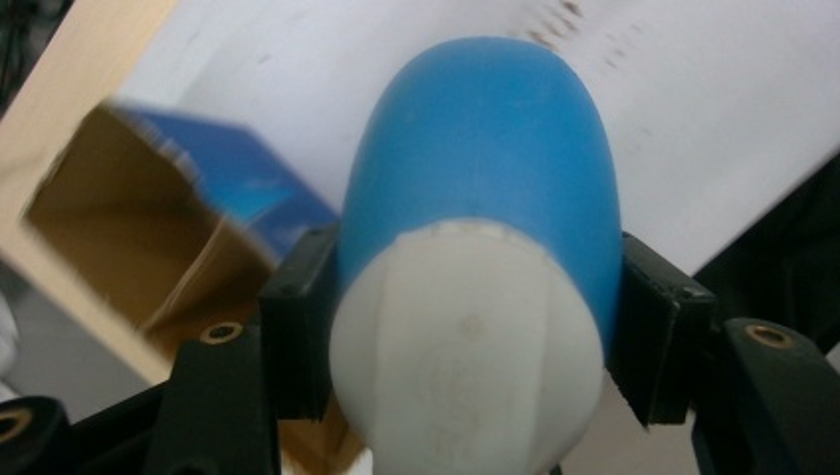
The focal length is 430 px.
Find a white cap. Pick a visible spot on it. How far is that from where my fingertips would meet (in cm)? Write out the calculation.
Where the fingertips would meet: pixel (457, 266), depth ≈ 11.4 cm
White cap: pixel (468, 361), depth ≈ 5.9 cm
Forward = object depth − fingertip depth = 5.9 − 11.4 = -5.5 cm
Right of the fingertips ≈ -0.3 cm
Down from the fingertips ≈ 0.9 cm
Straight-line distance = √(forward² + right² + down²) = √((-5.5)² + (-0.3)² + 0.9²) = 5.6 cm
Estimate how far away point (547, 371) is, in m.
0.061
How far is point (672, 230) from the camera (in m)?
0.376
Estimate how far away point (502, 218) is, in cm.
6.9
